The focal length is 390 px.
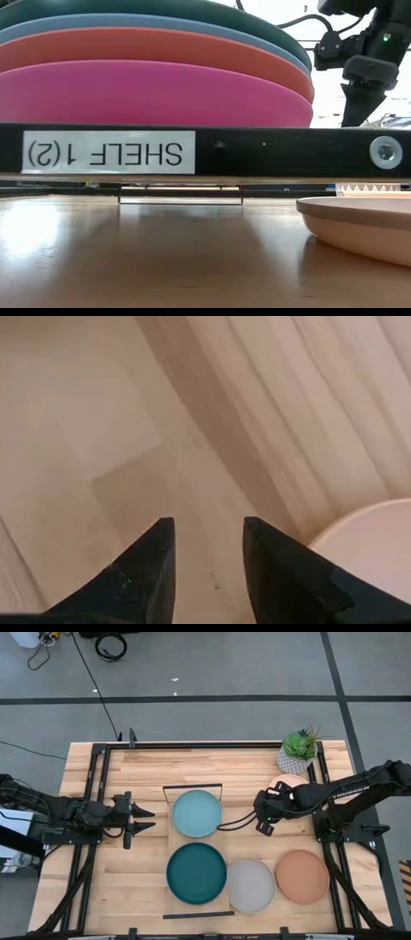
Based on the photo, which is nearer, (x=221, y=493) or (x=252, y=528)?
(x=252, y=528)

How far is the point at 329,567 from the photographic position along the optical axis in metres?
0.079

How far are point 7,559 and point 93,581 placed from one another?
14.1cm

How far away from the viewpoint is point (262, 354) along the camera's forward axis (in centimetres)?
23.2

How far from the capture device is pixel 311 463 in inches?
9.13

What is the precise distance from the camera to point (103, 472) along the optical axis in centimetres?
20.1

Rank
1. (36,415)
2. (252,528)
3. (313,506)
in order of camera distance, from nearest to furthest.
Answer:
(252,528), (36,415), (313,506)

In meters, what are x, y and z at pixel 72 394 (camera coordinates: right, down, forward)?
(-0.071, -0.040, 0.201)

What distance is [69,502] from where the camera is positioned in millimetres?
195

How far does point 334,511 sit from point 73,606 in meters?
0.197

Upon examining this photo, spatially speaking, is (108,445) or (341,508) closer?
(108,445)

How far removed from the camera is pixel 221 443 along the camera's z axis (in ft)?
0.719

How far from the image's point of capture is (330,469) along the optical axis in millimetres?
235

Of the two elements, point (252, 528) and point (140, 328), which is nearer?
point (252, 528)

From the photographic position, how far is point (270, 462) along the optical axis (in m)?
0.225

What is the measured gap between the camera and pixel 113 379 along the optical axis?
20.7cm

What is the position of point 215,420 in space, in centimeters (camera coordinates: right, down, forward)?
(0.5, -2.8, 22.0)

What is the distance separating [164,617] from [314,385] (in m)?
0.194

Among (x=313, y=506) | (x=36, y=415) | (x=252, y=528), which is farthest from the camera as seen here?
(x=313, y=506)

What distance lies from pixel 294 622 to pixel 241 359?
0.589 feet

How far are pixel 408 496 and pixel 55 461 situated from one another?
20.7cm

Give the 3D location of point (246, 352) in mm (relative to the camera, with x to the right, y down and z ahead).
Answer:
(24, -69, 230)

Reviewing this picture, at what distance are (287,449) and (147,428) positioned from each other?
81 millimetres
